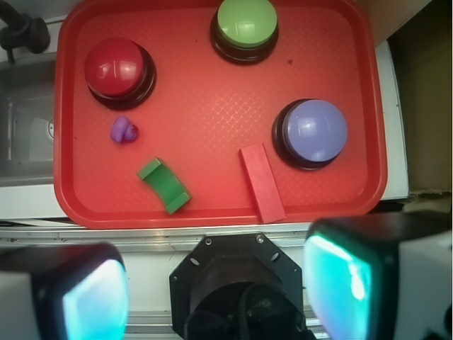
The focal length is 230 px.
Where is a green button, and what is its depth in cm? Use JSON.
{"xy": [248, 21], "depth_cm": 25.9}
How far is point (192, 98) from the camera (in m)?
0.29
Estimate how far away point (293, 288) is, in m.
0.24
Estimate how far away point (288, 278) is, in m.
0.25
